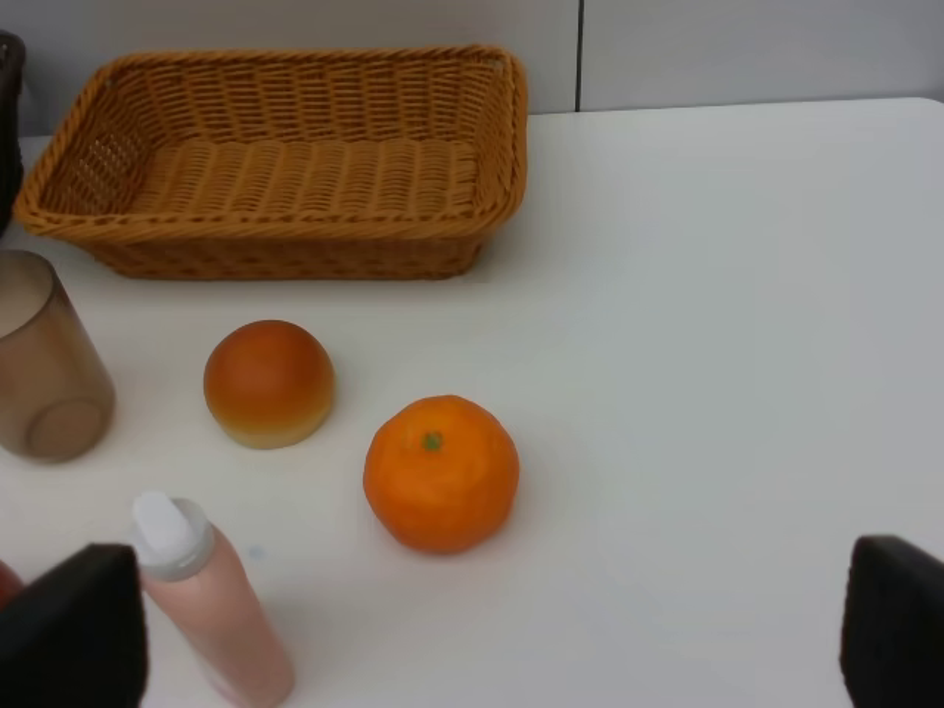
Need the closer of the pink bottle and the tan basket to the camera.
the pink bottle
